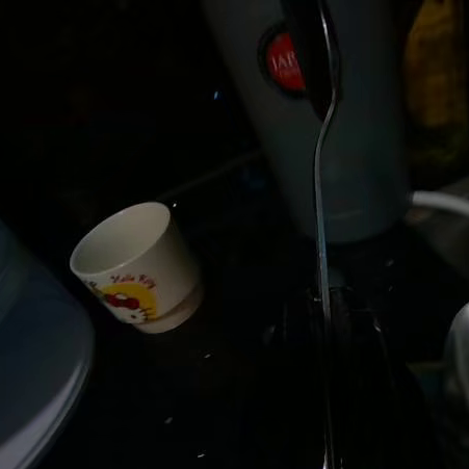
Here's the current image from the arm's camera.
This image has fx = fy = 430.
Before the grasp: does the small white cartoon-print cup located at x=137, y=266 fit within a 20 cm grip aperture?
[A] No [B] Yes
[B]
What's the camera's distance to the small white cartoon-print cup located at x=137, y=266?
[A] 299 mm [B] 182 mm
[A]
